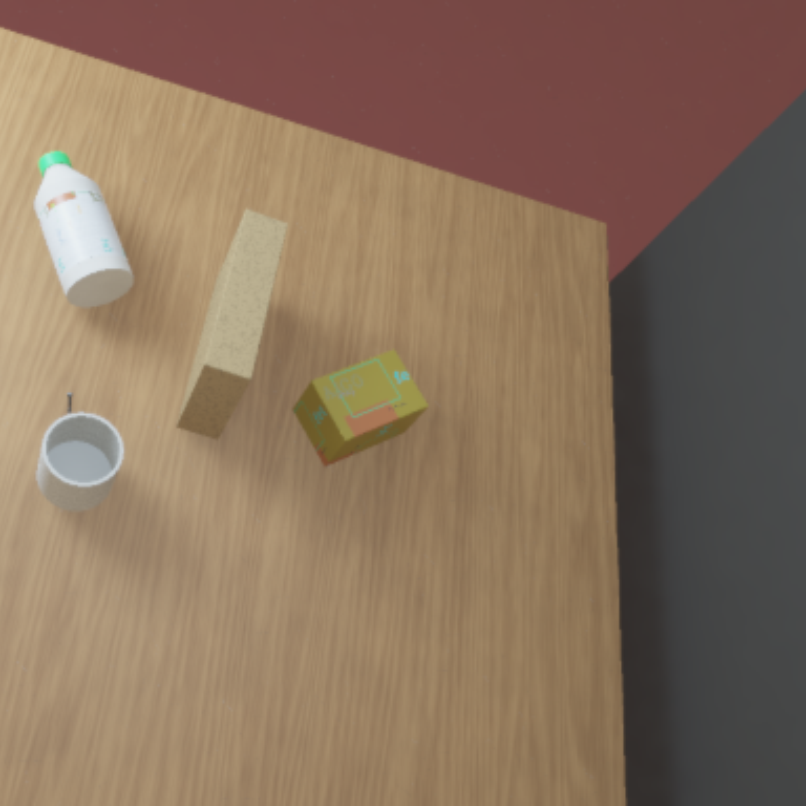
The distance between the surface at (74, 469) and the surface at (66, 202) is 9.8in.
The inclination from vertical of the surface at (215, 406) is 0 deg.
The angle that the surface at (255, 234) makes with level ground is 0 deg.
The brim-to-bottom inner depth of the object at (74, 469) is 2.0in.
